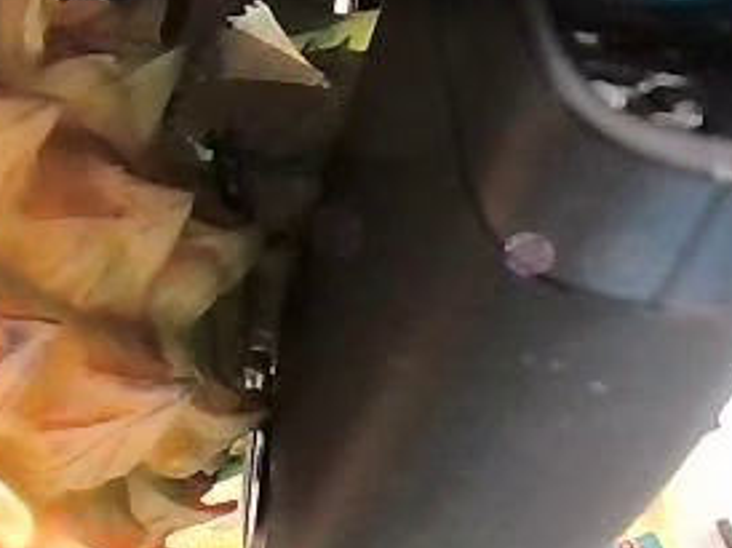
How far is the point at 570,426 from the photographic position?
64mm

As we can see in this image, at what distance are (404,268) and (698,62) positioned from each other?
26 millimetres

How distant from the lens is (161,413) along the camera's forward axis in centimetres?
7.2

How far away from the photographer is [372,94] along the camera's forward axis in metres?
0.07

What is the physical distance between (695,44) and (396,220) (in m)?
0.03

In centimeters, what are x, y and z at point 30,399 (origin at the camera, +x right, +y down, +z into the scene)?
(-2.9, 1.1, 6.7)

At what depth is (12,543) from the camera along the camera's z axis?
69 millimetres

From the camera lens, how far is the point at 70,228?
6.6 centimetres

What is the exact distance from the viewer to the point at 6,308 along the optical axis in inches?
2.58

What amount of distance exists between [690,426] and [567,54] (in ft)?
0.10

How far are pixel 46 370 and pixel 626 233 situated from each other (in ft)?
0.15

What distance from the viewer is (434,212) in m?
0.06

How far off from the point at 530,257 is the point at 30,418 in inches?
1.70

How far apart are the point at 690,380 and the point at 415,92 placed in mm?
28

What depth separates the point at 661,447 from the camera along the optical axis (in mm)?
67

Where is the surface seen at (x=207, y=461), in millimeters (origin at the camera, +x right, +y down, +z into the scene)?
(-16, 19, 81)

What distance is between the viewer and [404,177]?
62 mm

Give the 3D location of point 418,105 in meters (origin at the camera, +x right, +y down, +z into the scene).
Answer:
(0.004, -0.012, 0.061)
